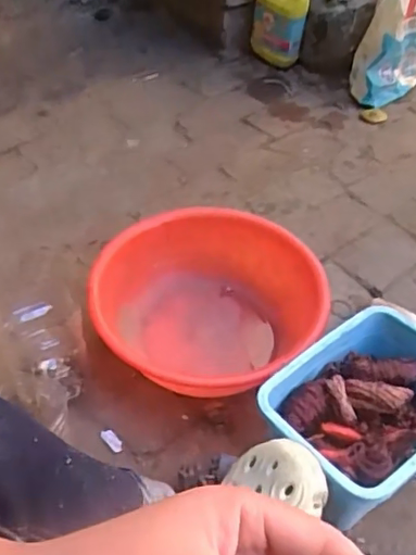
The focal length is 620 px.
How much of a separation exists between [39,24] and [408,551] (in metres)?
1.562

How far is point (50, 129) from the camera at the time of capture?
1.466 metres

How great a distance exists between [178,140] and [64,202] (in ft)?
0.985

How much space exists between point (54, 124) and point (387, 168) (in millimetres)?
773

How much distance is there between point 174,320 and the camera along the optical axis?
1.033m

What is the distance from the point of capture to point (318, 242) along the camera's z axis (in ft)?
3.856

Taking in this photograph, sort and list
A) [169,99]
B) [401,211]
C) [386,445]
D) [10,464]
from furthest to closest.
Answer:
[169,99] → [401,211] → [386,445] → [10,464]

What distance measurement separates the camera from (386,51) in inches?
55.13

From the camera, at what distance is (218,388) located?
32.79 inches

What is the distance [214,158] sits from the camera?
1361mm

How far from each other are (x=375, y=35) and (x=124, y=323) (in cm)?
87.9

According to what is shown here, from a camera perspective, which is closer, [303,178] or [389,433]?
[389,433]

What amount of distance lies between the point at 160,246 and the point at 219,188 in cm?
28.0

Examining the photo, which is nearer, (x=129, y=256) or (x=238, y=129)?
(x=129, y=256)

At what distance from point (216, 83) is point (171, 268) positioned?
26.96 inches

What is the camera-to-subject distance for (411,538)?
78.7 centimetres

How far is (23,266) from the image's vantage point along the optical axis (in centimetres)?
114.0

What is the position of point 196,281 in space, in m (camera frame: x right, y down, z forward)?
(-0.021, 0.008, 1.057)

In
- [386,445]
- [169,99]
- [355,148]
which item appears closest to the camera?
[386,445]

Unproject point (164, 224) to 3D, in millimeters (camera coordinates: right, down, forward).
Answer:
(-74, -89, 1058)

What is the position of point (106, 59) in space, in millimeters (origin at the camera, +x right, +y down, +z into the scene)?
(-277, -596, 1733)

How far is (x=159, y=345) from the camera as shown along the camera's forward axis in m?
1.035

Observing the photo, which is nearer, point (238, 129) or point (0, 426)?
point (0, 426)
